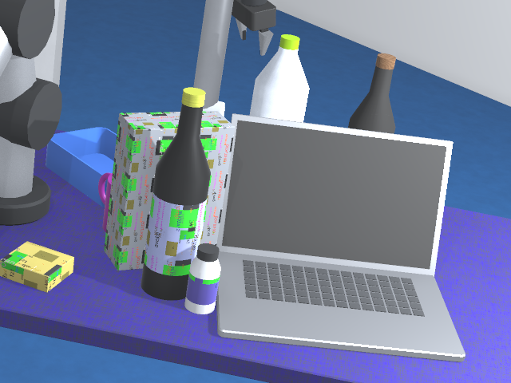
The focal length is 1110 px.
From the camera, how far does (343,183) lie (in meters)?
1.71

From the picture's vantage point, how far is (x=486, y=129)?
483.5 centimetres

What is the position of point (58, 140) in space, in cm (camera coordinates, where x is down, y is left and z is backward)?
(-8.8, 34.1, -192.5)

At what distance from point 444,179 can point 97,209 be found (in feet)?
1.82

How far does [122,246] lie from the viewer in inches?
63.28

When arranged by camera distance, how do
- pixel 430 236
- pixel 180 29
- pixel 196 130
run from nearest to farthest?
pixel 196 130 → pixel 430 236 → pixel 180 29

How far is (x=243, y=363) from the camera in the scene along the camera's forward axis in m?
1.46

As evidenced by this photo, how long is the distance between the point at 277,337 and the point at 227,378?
4.319ft

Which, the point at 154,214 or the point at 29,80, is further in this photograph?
the point at 29,80

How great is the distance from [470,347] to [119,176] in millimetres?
557

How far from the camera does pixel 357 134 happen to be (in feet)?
5.60

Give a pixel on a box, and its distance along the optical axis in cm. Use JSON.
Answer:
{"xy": [36, 266], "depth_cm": 154.4}

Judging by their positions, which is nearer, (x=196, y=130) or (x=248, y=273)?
(x=196, y=130)

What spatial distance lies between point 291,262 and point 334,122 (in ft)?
9.69

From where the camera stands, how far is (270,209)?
170.4 centimetres

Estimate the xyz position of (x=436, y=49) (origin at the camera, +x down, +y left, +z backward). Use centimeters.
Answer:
(-69.6, -88.4, -542.6)

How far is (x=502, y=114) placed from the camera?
16.606 feet

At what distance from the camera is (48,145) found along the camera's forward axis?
189.9 cm

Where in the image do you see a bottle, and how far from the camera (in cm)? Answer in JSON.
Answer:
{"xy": [204, 280], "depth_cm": 152.5}
